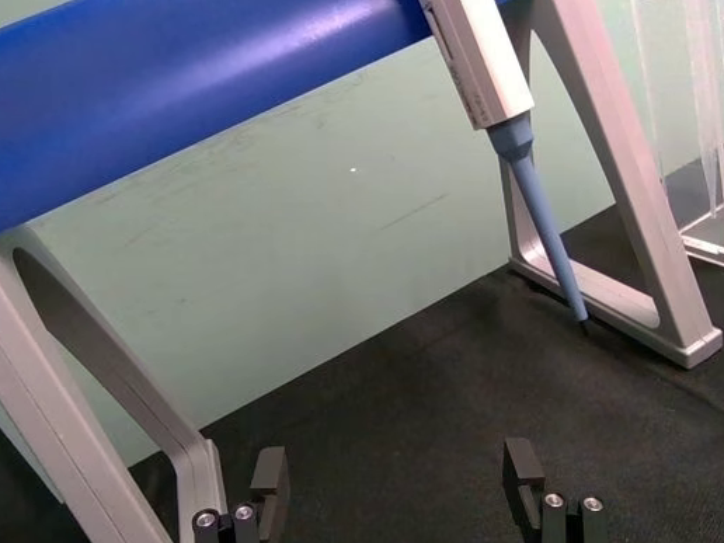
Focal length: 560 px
How far from the camera would you say the spot at 703,239 is? Measure in cm. No need to be exact. Tell me briefly. Answer: 36cm, roughly.
distance camera the spot at 522,153
Measure in cm. No need to be exact. Tell me briefly. Answer: Maybe 24cm.
Distance of the spot at 0,453 from the lens? Measure in cm. No need to be exact. Tell me briefly. Answer: Around 65cm.
How far does the spot at 264,323 lie from the point of view of this shot? Measure in cm. No need to be exact. Answer in a sentence. Answer: It's roughly 74cm from the lens.
Q: distance between the spot at 703,239 and the spot at 423,532? Measure in cm. No need to be exact. Tell me briefly. Answer: Roughly 26cm.
What's the distance from my viewpoint to the spot at 213,163? Measure in cm. No need to be exact. Tell me briefly. Answer: Around 65cm.
Find the depth of the spot at 94,278. Measure in cm. No need to be exact. Answer in a sentence. Answer: It's roughly 66cm from the lens.
Work out how far the spot at 423,532 is from the camera's viewpoint. Measure in cm. No need to be exact. Tell me briefly. Answer: Roughly 28cm from the viewpoint.
